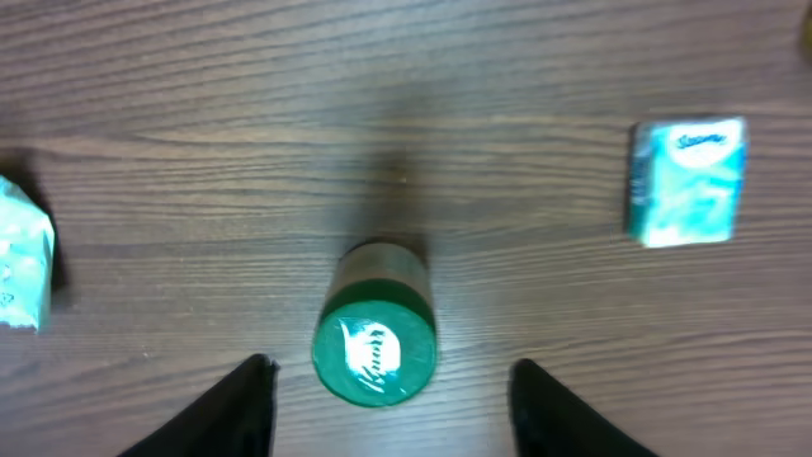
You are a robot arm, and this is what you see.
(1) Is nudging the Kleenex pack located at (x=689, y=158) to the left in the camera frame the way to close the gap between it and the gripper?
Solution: Yes
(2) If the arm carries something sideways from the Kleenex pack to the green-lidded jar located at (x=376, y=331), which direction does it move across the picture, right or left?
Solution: Left
